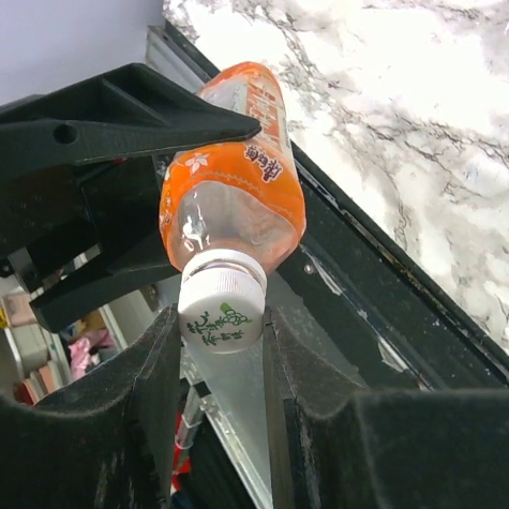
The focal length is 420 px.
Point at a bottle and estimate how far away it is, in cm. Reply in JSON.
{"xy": [231, 208], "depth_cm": 16.3}
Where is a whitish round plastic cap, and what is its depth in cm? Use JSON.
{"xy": [222, 300], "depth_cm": 13.1}
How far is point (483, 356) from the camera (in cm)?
33.1
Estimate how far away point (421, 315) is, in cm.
37.0
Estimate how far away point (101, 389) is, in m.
0.077
